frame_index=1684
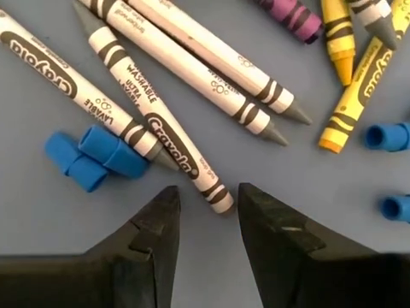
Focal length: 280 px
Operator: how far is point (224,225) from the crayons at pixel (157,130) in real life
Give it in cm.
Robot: 4.6 cm
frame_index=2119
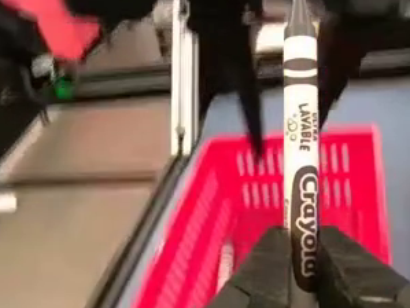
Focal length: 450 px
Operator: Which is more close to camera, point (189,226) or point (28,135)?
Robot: point (189,226)
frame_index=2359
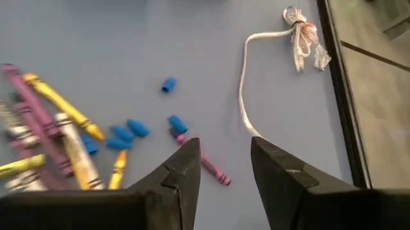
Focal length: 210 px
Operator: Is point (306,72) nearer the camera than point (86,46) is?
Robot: no
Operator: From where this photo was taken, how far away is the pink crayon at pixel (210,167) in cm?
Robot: 23.3 cm
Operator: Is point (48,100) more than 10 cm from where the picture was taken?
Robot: yes
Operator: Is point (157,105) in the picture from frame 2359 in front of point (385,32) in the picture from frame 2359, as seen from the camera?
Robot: yes
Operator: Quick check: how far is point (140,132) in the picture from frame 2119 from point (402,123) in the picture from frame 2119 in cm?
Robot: 193.1 cm
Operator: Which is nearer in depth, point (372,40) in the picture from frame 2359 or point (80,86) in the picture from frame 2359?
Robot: point (80,86) in the picture from frame 2359
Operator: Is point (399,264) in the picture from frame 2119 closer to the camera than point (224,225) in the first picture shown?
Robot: no
